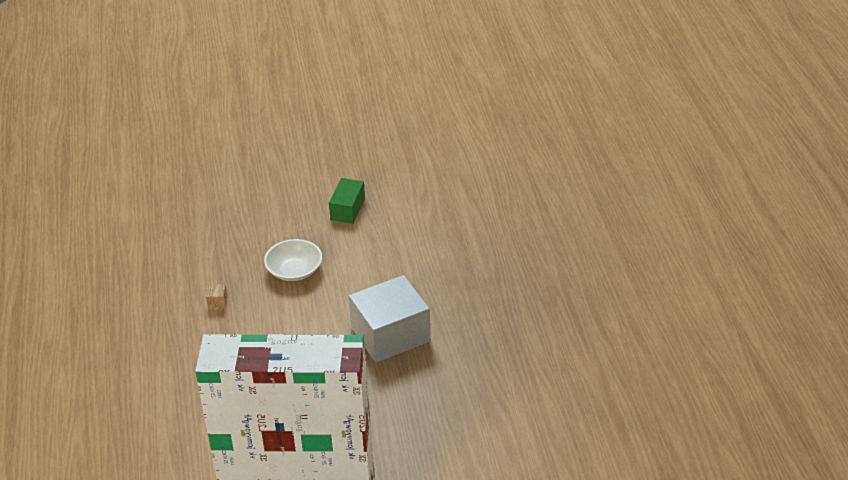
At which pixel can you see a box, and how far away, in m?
(390, 318), 1.850 m

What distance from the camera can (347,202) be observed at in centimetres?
208.6

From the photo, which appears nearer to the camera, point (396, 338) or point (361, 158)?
point (396, 338)

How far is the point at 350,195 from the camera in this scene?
209.8cm

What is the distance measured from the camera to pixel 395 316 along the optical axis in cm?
185.3

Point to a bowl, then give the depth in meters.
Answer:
[293, 259], 2.037 meters

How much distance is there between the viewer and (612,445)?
5.760 feet

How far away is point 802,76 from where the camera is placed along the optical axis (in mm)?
2369

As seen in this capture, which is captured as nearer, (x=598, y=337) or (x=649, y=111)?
(x=598, y=337)

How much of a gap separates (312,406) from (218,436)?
0.121 meters

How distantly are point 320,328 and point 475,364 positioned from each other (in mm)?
232

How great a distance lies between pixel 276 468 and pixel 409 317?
372mm

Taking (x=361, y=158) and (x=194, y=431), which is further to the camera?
(x=361, y=158)

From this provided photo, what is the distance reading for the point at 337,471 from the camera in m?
1.551

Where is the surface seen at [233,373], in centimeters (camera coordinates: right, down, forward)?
(-20.4, 14.3, 144.8)

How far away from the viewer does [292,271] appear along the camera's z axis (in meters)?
2.017

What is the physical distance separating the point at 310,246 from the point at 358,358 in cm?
59.9

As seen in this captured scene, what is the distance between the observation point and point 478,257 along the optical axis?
6.679ft

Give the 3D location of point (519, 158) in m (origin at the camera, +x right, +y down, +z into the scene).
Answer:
(0.156, -0.133, 2.215)
